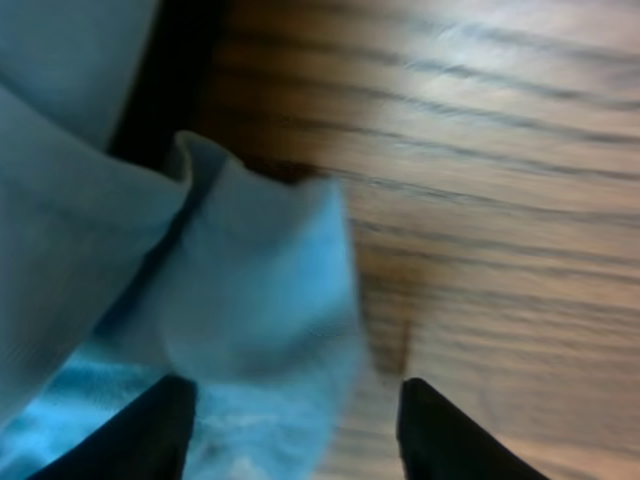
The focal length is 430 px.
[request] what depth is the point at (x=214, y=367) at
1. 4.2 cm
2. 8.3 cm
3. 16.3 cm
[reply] 2.
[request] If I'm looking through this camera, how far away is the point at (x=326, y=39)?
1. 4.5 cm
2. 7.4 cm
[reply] 2.
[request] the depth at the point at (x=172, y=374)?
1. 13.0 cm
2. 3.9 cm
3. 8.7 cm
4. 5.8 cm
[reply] 3.
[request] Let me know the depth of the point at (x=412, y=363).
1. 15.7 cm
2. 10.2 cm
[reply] 2.
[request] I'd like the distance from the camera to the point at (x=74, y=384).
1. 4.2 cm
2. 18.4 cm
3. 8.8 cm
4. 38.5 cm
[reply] 3.
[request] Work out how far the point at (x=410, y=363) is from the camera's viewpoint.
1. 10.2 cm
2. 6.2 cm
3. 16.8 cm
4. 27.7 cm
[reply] 1.
